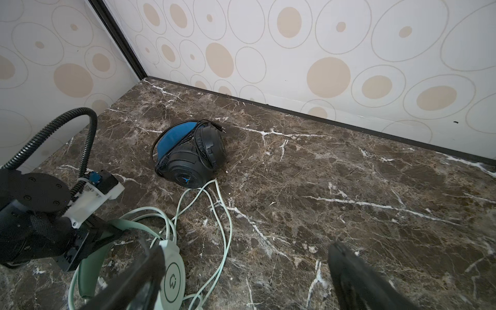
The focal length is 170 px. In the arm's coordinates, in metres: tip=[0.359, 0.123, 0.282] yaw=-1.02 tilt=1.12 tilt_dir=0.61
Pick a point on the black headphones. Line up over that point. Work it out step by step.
Black headphones: pixel (190, 144)
Spot straight below the gripper: (263, 281)
Error right in the picture ~ -0.153 m
Error up in the picture ~ 0.243 m
Picture right, in the arm's axes = (cos(yaw), sin(yaw)) = (cos(-1.02), sin(-1.02)) = (0.523, -0.852)
Picture up, in the arm's axes = (-sin(yaw), cos(yaw)) = (0.852, 0.523)
Move = error right * picture right + error up * picture up = -0.153 * (0.523, -0.852) + 0.243 * (0.852, 0.523) = (0.127, 0.257) m
Goal = tip + move = (0.359, 0.123) + (0.127, 0.257) = (0.486, 0.380) m
Length of the move = sqrt(0.127**2 + 0.257**2) = 0.287 m
Already lined up (within 0.02 m)? 0.287 >= 0.02, so no
